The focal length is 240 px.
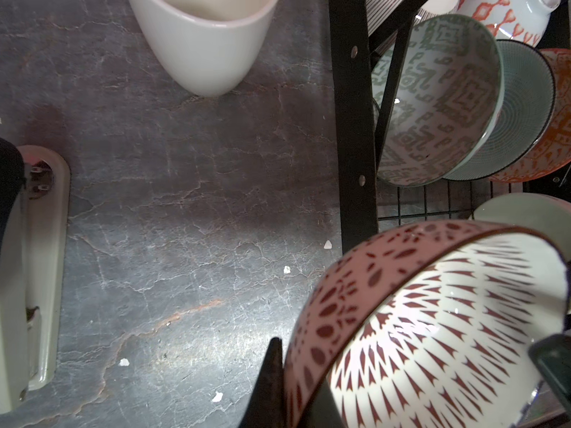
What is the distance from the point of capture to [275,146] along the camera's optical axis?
0.228 metres

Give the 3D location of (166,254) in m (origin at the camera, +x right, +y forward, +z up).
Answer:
(-0.096, 0.198, -0.031)

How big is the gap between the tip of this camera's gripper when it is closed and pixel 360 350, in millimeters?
49

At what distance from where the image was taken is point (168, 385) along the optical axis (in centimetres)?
19.7

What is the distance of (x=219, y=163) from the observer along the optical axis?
212 millimetres

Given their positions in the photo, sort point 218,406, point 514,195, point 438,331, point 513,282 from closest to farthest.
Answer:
1. point 513,282
2. point 438,331
3. point 218,406
4. point 514,195

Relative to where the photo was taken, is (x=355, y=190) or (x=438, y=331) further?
(x=355, y=190)

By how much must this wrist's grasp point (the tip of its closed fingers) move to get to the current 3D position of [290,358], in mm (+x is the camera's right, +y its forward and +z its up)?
(0, -23, 11)

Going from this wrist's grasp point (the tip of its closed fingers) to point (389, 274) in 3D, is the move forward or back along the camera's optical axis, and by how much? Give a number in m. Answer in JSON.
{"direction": "back", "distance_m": 0.033}

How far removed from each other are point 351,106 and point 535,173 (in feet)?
0.645

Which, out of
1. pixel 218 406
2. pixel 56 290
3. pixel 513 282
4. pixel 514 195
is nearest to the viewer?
pixel 513 282

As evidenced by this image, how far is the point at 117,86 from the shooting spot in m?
0.189

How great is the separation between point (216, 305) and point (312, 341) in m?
0.166

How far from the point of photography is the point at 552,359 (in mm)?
80

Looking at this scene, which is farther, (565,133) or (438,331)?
(565,133)

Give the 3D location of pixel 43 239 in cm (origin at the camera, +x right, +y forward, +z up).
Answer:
(-16.4, 16.7, -1.6)

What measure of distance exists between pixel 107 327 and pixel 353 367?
0.593 ft

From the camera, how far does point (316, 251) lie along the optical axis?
0.239 m

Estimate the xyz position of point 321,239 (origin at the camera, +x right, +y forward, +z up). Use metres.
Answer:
(0.036, 0.241, -0.024)

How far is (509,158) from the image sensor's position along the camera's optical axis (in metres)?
0.194

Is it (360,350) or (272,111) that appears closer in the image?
(360,350)

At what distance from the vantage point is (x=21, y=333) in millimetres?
147

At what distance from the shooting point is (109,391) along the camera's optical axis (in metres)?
0.185

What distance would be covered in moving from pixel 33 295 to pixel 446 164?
0.320m

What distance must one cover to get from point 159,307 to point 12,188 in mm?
114

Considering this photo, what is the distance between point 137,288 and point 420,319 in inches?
7.80

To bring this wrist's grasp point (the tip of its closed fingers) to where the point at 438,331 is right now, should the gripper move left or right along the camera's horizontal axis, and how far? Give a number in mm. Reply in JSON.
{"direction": "right", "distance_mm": 77}
